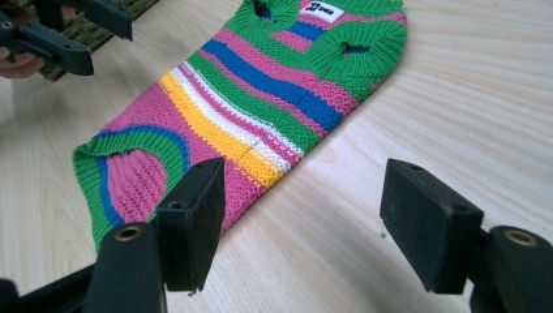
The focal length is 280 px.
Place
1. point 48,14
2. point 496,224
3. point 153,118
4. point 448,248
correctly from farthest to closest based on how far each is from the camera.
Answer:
point 48,14 → point 153,118 → point 496,224 → point 448,248

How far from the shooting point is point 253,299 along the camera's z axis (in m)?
0.141

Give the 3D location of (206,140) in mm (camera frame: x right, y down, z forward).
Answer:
(-48, -11, 197)

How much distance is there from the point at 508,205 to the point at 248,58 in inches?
7.43

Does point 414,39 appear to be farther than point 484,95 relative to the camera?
Yes

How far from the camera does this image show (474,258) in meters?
0.065

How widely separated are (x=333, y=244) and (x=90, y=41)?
1.242ft

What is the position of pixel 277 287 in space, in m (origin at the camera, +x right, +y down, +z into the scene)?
(0.001, 0.065, 0.140)

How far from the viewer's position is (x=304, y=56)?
0.205 meters

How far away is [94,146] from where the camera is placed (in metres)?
0.230

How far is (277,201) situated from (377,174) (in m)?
0.057

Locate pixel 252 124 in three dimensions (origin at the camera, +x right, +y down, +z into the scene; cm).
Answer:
(-1.6, -2.1, 18.8)

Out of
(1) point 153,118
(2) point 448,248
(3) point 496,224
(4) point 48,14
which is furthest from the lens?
(4) point 48,14

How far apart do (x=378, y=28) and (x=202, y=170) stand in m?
0.165

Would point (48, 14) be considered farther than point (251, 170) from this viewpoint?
Yes

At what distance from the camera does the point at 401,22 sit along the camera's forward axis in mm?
186

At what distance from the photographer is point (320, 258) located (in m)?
0.140

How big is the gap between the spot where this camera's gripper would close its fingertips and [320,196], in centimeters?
4.9

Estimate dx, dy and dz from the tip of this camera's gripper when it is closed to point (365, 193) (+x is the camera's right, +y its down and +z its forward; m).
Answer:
(0.038, 0.013, 0.036)

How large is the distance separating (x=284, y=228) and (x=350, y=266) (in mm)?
39

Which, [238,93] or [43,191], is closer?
[238,93]

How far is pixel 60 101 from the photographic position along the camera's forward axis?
319mm

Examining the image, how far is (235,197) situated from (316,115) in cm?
6.9

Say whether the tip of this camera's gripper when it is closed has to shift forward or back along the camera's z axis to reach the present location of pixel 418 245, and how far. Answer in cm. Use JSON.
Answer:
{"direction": "back", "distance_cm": 3.4}

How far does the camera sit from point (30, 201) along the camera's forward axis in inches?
9.58

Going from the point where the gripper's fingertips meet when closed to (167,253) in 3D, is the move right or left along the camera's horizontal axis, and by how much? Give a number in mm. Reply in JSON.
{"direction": "left", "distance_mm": 35}

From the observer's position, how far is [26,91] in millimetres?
362
